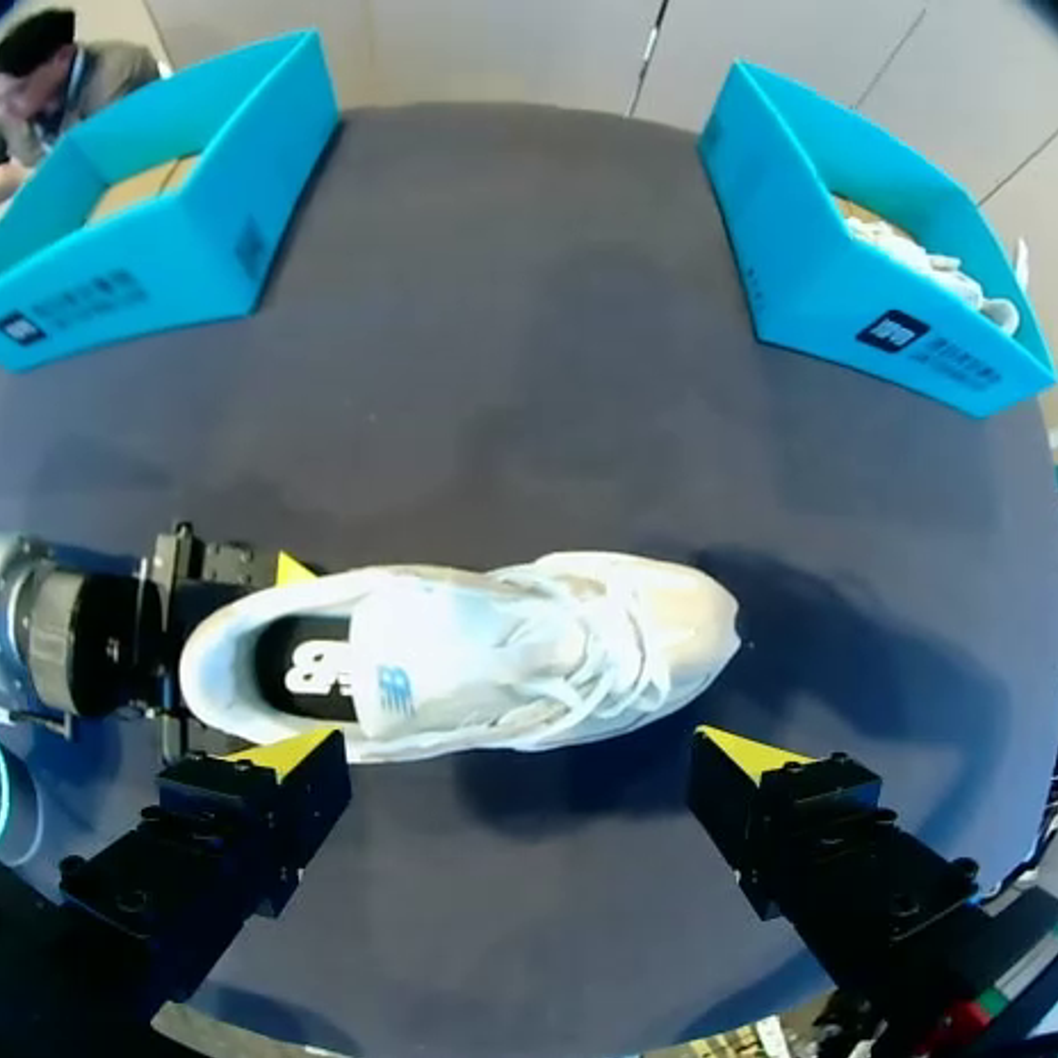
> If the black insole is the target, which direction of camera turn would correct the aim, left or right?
Left.
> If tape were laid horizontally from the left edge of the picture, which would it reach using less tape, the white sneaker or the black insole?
The black insole.
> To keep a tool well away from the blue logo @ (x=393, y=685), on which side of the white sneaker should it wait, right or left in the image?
Right.
